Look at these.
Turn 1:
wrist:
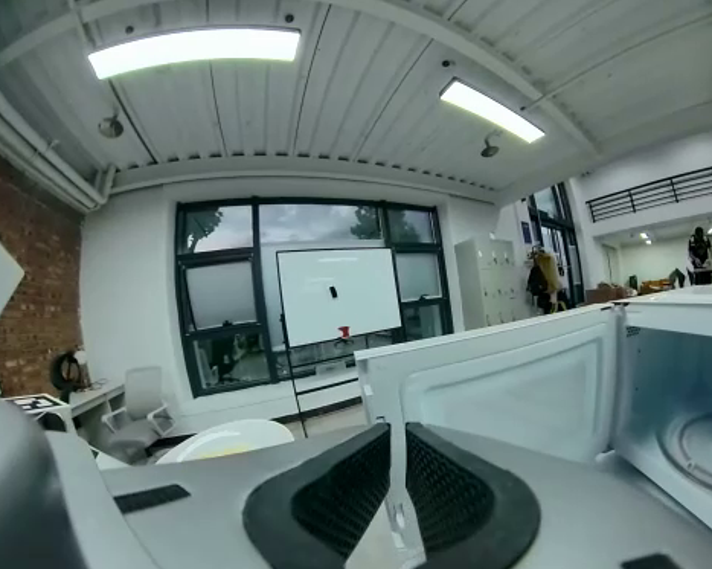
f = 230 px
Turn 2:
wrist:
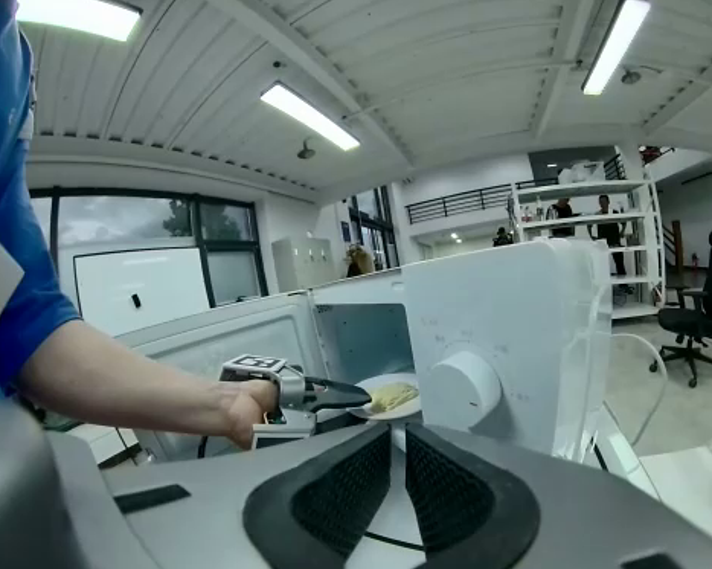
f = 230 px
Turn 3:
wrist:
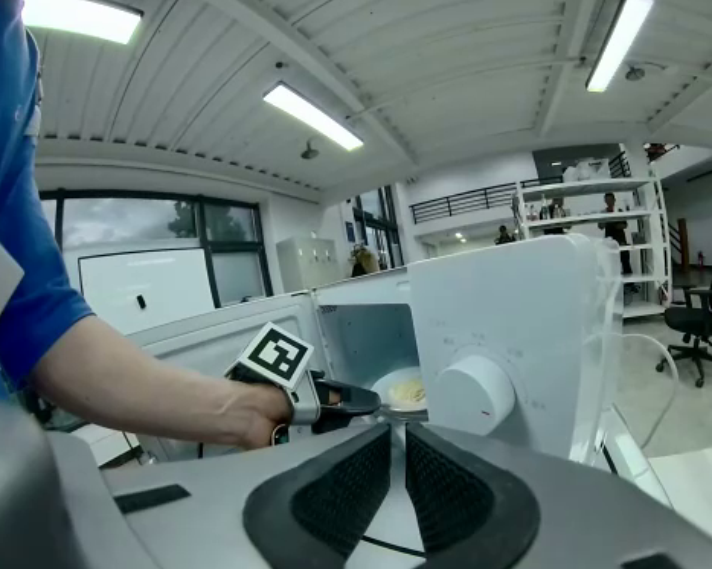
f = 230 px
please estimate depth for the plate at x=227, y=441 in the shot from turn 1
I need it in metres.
0.18 meters.

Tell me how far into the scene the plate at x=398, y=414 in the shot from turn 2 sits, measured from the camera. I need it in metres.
0.27 meters.

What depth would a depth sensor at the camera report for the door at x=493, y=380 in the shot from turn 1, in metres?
0.20 meters.

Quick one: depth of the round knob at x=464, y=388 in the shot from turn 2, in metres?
0.09 meters.

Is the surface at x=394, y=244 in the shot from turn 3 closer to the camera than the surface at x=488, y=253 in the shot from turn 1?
No.

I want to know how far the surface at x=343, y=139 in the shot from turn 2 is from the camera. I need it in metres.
2.21 meters.

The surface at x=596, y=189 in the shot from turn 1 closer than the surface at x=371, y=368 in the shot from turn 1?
No.

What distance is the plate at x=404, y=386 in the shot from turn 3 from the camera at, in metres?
0.37 meters.

